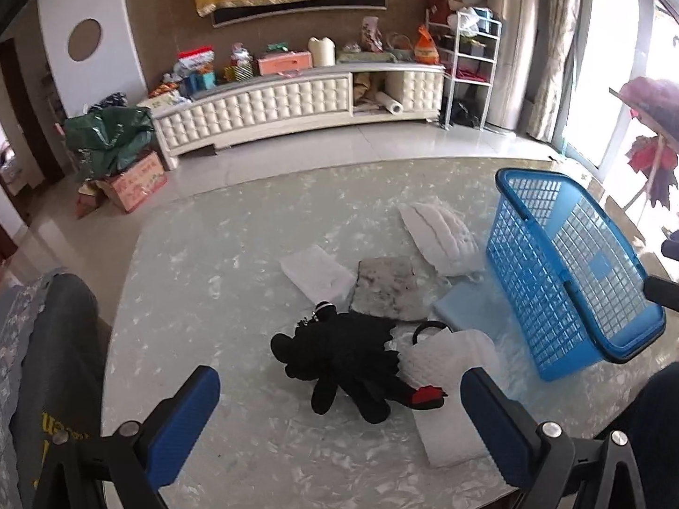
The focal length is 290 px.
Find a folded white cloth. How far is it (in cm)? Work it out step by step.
Pixel: (318, 272)
Opposite edges: (304, 295), (335, 256)
Size in pixels = √((335 − 304)² + (295 − 256)²) = 50 px
Actual size ≈ 6.5 cm
Distance from the camera = focal length × actual size ÷ size in pixels = 290 × 6.5 ÷ 50 = 37.7 cm
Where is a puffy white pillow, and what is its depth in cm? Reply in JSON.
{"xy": [442, 237], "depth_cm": 35.9}
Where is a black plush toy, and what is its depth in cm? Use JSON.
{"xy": [343, 368], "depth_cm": 23.8}
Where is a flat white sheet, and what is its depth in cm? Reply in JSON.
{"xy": [451, 443], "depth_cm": 21.4}
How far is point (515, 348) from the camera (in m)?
0.282
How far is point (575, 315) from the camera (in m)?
0.188
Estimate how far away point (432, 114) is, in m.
1.468
